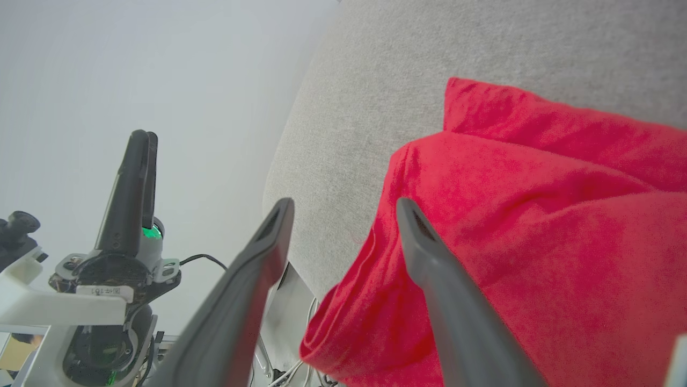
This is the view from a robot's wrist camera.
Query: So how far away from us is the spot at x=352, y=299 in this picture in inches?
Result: approx. 6.3 inches
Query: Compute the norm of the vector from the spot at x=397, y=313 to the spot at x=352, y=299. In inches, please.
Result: approx. 1.1 inches
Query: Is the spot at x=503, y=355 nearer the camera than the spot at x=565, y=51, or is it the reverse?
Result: the spot at x=503, y=355
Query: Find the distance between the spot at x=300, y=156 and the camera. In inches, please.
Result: approx. 14.2 inches
